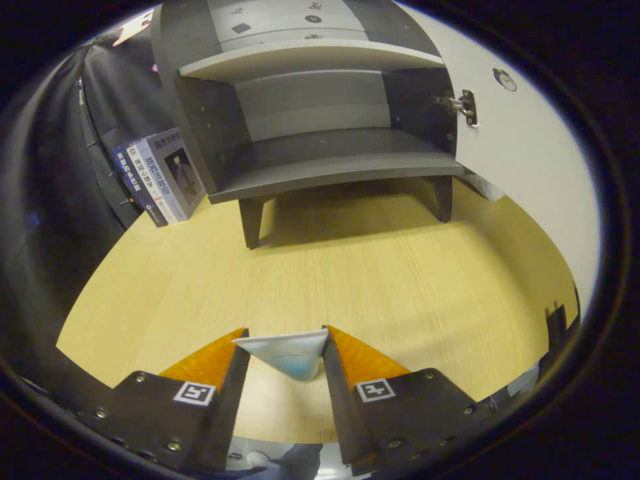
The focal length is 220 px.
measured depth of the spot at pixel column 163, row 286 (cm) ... 30.4
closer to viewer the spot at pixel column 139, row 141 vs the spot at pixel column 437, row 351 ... spot at pixel column 437, row 351
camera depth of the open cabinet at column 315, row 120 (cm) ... 45.9
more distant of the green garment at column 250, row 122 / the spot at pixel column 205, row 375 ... green garment not found
